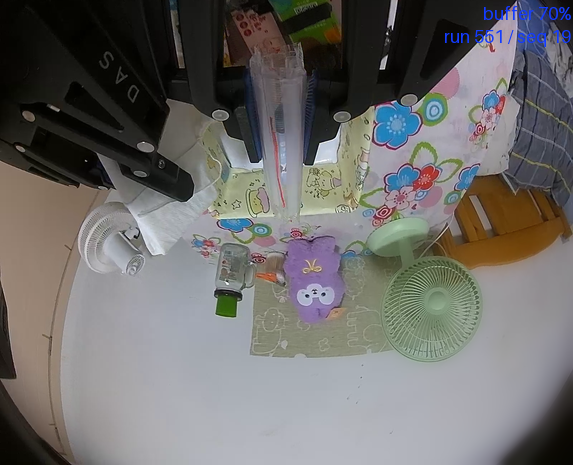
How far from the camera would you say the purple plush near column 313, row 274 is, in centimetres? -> 50.2
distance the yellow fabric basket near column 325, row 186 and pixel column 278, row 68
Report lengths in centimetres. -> 23.8
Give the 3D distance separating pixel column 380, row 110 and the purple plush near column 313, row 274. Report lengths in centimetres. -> 37.9
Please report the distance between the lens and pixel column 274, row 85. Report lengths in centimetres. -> 7.0
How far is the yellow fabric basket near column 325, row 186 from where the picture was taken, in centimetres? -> 29.9
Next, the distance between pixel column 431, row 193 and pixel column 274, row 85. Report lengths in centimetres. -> 44.3
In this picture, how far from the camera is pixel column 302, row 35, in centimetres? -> 16.8
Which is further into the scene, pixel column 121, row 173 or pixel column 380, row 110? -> pixel column 380, row 110
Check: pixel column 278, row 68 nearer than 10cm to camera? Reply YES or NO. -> YES
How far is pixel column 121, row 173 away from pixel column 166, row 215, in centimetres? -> 4.1
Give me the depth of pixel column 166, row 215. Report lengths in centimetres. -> 12.3
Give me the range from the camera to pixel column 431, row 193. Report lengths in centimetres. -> 38.6
